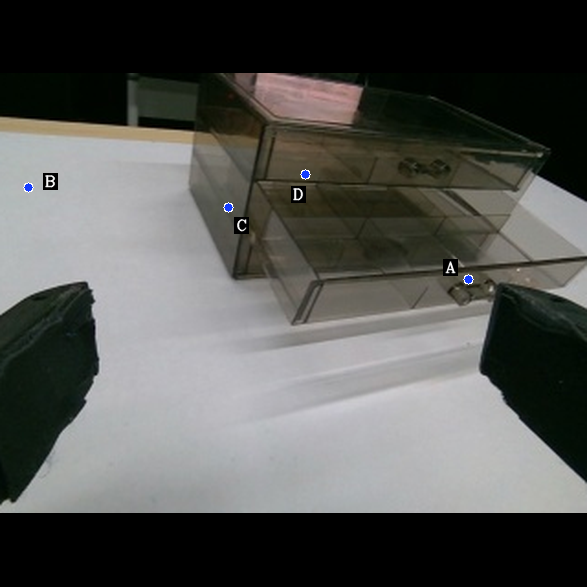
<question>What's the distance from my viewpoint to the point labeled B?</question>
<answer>29.2 centimeters</answer>
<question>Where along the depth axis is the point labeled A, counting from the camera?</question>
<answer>23.5 centimeters</answer>
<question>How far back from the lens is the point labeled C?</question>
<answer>26.1 centimeters</answer>
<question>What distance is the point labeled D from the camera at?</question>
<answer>23.6 centimeters</answer>
